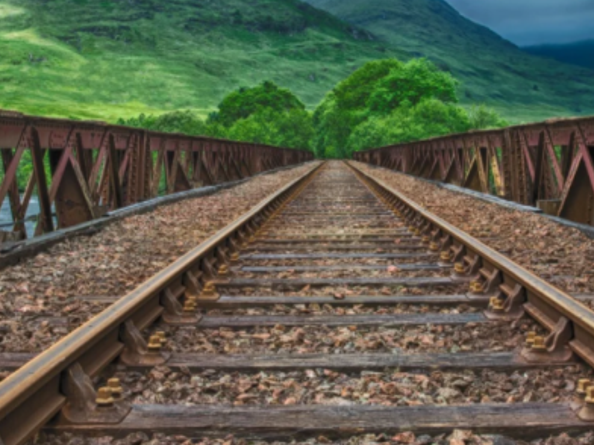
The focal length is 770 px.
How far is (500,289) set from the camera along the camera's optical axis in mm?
5653

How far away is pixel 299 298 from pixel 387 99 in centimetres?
7282

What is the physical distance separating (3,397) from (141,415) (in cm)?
59

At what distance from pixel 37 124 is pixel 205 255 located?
4.51 metres

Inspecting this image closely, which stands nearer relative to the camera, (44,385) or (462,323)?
(44,385)

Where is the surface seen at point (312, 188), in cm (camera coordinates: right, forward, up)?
(44, 2113, 94)

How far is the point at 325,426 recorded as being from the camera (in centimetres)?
310

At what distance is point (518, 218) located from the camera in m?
11.5

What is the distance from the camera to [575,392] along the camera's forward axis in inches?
137

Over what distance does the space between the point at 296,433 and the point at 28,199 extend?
8.24m

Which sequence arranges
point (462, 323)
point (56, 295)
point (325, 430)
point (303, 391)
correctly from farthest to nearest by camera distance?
point (56, 295), point (462, 323), point (303, 391), point (325, 430)

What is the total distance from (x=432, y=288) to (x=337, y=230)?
4289 mm

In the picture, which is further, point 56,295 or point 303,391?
point 56,295

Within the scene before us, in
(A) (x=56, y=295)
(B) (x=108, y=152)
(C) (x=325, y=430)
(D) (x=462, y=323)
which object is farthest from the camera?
(B) (x=108, y=152)

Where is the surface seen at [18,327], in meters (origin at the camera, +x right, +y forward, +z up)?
(-1.76, 4.98, -0.67)

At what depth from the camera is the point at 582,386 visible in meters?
3.33

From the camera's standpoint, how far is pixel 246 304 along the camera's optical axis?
217 inches

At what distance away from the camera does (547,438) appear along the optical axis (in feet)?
9.85

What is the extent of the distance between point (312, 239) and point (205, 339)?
4.67 m

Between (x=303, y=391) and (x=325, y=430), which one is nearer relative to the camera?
(x=325, y=430)

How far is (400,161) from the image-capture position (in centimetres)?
3461

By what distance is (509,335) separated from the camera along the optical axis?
4610 millimetres

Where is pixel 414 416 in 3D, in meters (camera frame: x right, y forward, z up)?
(0.49, 3.16, -0.80)
